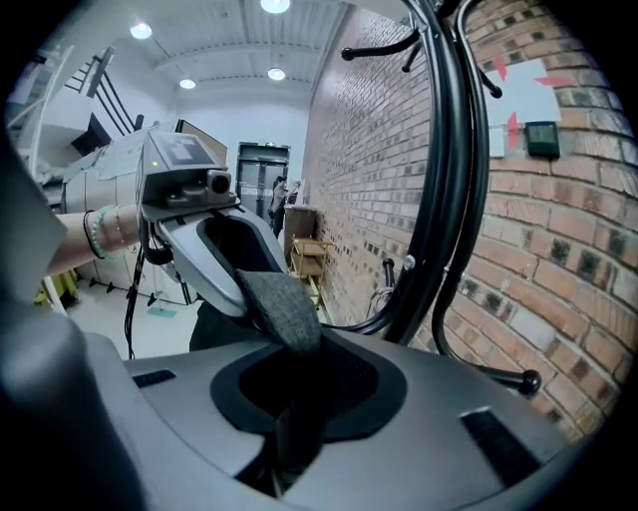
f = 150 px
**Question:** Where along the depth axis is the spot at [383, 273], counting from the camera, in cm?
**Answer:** 70.9 cm.

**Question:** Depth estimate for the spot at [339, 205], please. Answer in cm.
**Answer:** 132.2 cm.

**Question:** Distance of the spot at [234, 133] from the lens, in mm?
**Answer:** 3292 mm.

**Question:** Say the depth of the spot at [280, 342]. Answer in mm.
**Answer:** 83 mm.

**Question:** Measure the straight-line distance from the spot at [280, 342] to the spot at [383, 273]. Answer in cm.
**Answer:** 71.7 cm.

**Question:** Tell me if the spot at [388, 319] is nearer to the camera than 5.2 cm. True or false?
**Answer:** False.

